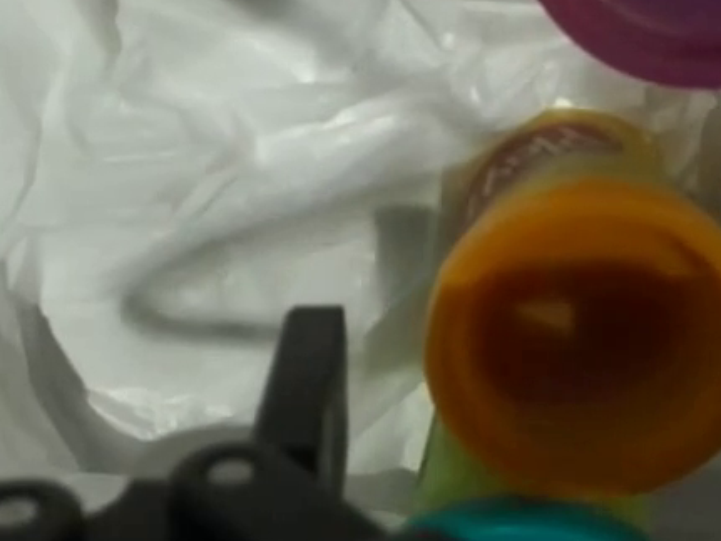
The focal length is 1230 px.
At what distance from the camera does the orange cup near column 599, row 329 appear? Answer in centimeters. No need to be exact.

Approximately 18 centimeters.

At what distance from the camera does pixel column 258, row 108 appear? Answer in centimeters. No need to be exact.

Approximately 21 centimeters.

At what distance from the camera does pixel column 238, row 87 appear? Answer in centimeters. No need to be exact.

Approximately 21 centimeters.

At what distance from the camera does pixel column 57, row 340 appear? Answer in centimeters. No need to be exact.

Approximately 24 centimeters.

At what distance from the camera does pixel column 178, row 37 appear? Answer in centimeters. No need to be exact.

Approximately 21 centimeters.

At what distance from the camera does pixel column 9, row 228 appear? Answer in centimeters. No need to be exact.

Approximately 23 centimeters.

